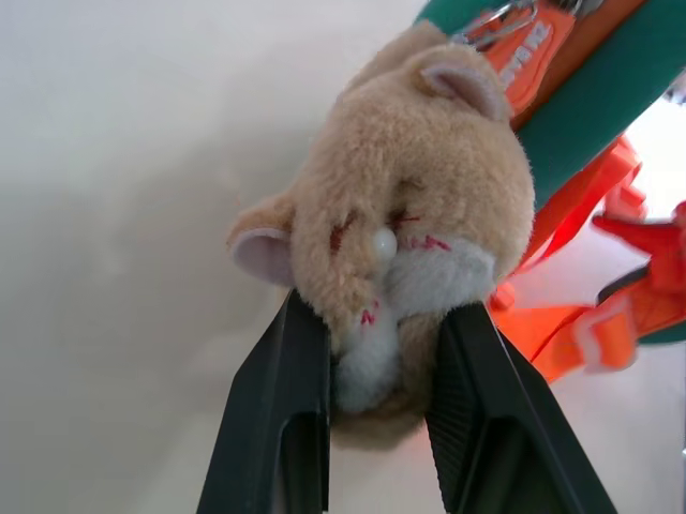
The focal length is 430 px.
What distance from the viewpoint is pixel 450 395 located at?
67 mm

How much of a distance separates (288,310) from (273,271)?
0.050 feet

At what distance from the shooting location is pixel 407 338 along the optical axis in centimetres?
7.2

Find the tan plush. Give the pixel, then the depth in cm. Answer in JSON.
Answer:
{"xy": [401, 225], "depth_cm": 7.3}

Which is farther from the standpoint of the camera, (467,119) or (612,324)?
(612,324)

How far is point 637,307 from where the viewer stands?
0.646ft

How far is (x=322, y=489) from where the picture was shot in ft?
0.214

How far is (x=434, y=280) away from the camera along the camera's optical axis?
0.070 metres

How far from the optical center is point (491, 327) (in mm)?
71

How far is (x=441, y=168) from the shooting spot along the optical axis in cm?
7.3

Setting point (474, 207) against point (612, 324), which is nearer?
point (474, 207)

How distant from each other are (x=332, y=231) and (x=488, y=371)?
33 mm

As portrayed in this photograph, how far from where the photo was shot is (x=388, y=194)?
0.073m

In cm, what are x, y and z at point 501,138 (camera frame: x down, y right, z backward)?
(-2.2, 2.9, -7.8)

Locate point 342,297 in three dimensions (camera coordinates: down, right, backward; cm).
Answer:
(0.6, 0.0, -6.9)
